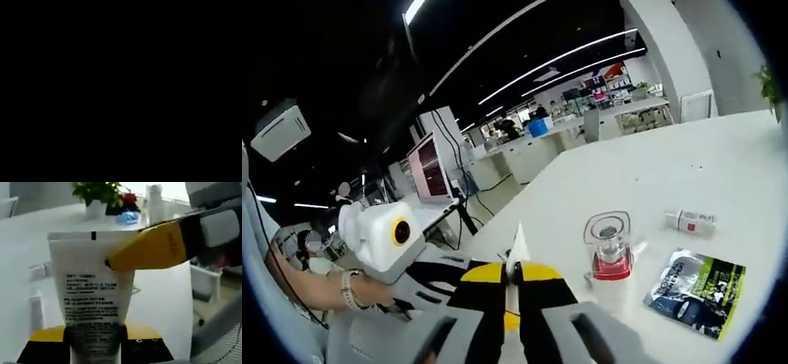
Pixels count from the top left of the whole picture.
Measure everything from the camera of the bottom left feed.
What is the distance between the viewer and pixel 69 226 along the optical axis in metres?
0.794

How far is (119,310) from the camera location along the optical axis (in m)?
0.095

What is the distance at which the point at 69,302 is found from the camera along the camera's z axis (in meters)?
0.085

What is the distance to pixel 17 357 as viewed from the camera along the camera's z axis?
17.7 centimetres

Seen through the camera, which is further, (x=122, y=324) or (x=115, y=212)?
(x=115, y=212)

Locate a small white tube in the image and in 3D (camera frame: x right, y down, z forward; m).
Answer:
[36,310], at (-0.138, 0.066, 0.235)

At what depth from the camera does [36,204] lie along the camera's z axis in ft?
8.363

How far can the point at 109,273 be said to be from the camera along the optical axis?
84 mm

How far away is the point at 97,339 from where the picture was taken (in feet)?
0.320

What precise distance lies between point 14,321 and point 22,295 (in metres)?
0.080

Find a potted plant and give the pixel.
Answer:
(99,188)

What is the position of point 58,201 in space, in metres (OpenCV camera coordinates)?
(-1.054, -1.246, 2.440)

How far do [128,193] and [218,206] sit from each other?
1438mm

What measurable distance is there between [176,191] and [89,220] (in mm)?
1697

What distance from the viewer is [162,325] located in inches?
11.34

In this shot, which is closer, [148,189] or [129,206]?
[148,189]

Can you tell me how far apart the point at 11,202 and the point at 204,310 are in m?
1.763

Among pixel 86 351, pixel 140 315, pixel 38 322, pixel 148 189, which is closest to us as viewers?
pixel 86 351

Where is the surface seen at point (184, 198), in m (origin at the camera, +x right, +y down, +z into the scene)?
(0.969, -1.032, 2.035)
